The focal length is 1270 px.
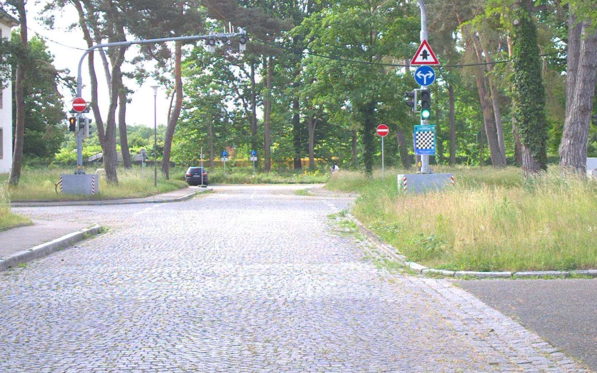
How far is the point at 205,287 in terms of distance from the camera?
1523cm

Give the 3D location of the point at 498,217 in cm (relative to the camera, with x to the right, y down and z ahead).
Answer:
(333, 52, 2116)

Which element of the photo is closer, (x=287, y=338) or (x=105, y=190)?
(x=287, y=338)

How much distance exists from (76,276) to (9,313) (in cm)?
453

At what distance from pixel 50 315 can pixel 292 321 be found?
2526mm

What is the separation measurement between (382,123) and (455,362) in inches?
2275

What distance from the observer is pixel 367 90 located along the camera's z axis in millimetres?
64728

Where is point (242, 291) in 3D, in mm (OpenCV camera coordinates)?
(-639, 1201, 14608)

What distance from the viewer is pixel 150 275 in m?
17.0

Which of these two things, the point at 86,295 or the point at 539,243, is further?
the point at 539,243

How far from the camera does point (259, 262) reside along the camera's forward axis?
19028 millimetres

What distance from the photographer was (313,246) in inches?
898

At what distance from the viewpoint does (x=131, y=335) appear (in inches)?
432

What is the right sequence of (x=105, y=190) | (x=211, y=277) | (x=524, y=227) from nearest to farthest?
(x=211, y=277)
(x=524, y=227)
(x=105, y=190)

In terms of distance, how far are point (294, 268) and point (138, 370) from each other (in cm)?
876

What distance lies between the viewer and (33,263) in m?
20.3

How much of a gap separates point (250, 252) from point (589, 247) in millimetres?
5969

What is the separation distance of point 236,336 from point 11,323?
8.28 ft

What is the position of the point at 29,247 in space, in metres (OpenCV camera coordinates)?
(-4.65, 1.05, 21.87)

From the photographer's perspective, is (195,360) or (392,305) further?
(392,305)

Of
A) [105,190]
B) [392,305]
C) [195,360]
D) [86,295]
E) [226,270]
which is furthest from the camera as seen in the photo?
[105,190]

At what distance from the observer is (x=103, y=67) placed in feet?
198

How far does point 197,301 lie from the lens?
13552 mm
